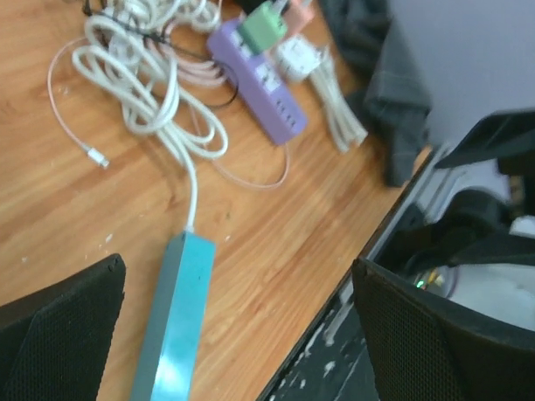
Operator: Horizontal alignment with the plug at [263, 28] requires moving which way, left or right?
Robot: Right!
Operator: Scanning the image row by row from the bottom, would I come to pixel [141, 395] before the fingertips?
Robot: Yes.
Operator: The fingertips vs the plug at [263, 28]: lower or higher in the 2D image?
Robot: The fingertips are lower in the 2D image.
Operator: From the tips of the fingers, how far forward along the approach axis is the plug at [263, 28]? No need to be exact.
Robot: I'd say 0.36 metres.
